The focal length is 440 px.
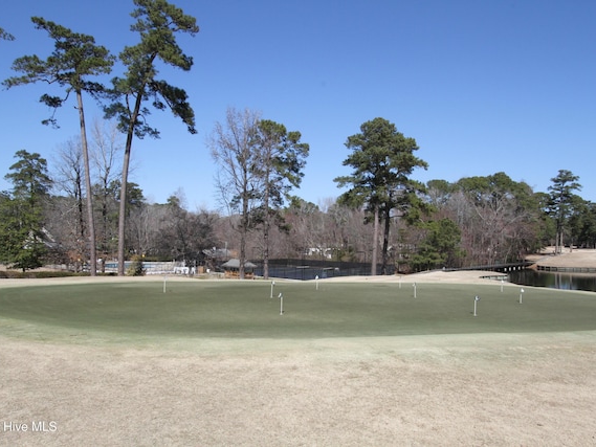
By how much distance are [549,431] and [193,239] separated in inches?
2009

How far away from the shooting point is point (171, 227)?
2195 inches

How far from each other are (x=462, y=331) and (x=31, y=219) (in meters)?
37.0

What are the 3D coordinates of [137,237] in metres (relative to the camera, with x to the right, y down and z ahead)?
(-24.25, 2.06, 66.10)

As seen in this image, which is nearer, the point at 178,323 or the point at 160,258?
the point at 178,323

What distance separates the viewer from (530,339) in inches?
390

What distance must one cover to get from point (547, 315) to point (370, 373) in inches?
412

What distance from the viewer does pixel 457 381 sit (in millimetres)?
6653

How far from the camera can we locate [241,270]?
36483 millimetres

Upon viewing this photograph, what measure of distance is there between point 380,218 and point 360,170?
19.9ft

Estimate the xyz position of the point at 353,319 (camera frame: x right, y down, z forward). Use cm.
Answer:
(162, 281, 1278)

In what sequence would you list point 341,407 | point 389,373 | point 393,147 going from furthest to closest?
point 393,147 > point 389,373 > point 341,407

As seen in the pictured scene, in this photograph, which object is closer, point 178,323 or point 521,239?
point 178,323

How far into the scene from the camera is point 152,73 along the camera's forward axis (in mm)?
30511

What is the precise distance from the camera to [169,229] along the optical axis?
55535 millimetres

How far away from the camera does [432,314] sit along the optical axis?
14125 millimetres

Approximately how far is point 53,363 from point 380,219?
4159 centimetres

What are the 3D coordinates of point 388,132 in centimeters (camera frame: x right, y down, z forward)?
(885, -896, 4303)

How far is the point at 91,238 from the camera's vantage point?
31.3 meters

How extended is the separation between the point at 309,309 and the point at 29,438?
10.8m

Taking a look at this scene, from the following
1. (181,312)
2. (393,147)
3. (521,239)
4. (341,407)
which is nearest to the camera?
(341,407)

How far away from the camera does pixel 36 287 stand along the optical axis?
18.8m

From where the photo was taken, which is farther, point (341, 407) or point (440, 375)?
point (440, 375)
